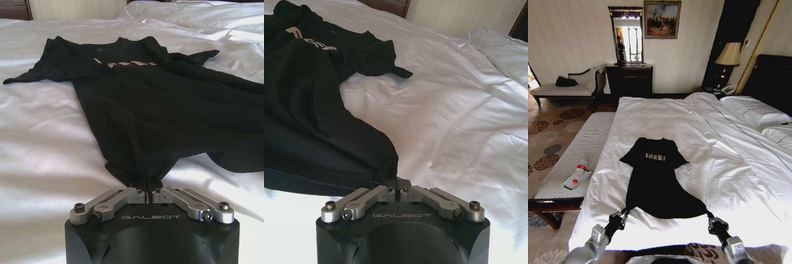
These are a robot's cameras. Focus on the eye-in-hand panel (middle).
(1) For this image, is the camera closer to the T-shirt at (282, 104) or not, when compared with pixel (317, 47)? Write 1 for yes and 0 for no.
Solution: 1
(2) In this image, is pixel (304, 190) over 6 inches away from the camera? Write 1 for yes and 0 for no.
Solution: 1
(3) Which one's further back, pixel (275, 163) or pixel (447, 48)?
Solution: pixel (447, 48)
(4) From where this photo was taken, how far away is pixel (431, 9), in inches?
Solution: roughly 127.6 inches
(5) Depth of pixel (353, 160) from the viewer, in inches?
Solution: roughly 9.5 inches
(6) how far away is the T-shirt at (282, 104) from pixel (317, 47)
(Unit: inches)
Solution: roughly 10.8 inches
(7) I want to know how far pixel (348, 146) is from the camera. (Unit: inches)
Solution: roughly 9.7 inches
